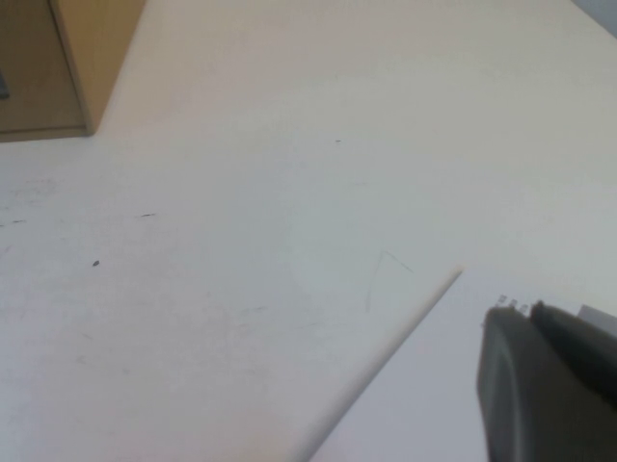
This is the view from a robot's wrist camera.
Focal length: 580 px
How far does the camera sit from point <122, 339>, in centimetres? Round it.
29 centimetres, roughly.
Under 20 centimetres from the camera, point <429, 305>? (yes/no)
no
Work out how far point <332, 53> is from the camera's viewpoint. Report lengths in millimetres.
It's 522 millimetres away.
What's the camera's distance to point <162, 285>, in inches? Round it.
Roughly 12 inches from the viewpoint.
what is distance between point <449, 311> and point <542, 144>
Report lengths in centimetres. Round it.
approx 17 centimetres
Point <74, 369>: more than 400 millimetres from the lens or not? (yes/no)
no
